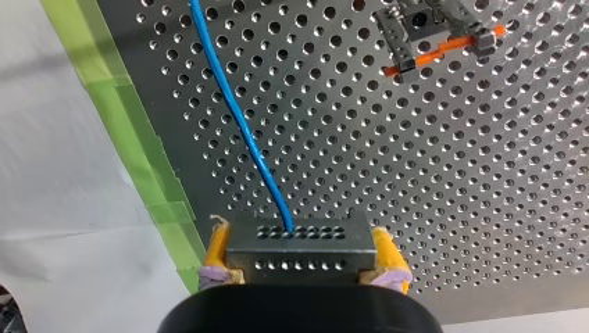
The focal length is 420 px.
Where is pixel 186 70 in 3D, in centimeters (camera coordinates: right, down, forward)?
(-8.4, -8.3, 32.1)

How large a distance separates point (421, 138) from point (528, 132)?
0.276ft

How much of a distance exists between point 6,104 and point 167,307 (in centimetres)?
27.9

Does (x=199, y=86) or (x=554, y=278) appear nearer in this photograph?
(x=199, y=86)

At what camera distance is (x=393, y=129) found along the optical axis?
1.126 ft

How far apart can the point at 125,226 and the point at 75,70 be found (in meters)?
0.169

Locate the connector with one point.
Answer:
[299, 258]

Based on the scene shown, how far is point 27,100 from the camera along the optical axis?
1.148 feet

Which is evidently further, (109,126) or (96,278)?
(96,278)

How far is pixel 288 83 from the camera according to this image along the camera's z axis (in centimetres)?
32.6

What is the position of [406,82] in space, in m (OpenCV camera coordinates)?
(0.084, -0.073, 0.320)

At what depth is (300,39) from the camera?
303 mm

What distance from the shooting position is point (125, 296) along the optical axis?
49.8 centimetres

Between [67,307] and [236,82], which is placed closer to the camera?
[236,82]

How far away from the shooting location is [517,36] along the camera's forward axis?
29.5 centimetres

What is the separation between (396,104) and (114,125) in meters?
0.234

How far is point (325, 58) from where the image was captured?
31.4 centimetres

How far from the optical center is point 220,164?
1.231ft

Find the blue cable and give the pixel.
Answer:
(238, 117)
